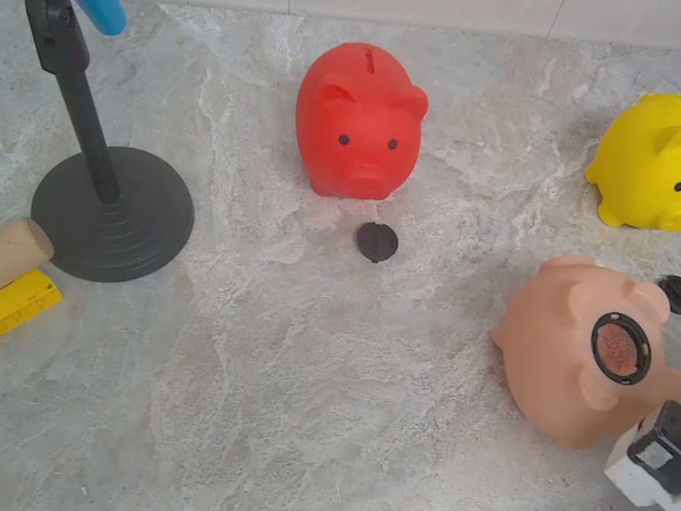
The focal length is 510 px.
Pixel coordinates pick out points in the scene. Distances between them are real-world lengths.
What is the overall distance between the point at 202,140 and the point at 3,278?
18.3 centimetres

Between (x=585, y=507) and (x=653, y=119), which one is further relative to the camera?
(x=653, y=119)

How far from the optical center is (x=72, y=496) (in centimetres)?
30.2

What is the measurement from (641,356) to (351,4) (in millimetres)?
472

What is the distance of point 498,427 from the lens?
0.353 metres

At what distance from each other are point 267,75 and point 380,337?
0.273m

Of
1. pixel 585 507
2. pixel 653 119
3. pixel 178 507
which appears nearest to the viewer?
pixel 178 507

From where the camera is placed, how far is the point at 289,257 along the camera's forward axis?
1.340ft

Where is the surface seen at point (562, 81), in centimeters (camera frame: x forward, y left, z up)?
(57.3, -25.1, 18.0)

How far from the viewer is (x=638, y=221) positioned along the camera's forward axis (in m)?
0.453

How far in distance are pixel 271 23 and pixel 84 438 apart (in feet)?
1.341

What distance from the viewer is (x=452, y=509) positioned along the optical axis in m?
0.319

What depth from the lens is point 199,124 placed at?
46.7 cm

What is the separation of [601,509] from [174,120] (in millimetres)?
446

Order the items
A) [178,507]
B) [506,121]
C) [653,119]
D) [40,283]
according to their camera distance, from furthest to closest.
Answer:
[506,121] → [653,119] → [40,283] → [178,507]

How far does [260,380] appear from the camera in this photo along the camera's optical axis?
0.352m

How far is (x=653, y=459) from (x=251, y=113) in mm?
402

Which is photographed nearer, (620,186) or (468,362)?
(468,362)

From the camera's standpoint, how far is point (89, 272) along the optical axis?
374 mm

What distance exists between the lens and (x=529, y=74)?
0.571 metres

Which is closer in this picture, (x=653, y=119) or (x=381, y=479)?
(x=381, y=479)

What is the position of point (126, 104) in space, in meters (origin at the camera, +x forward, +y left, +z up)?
(0.467, 0.181, 0.118)

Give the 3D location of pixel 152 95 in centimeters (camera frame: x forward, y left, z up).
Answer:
(47.7, 16.2, 12.9)
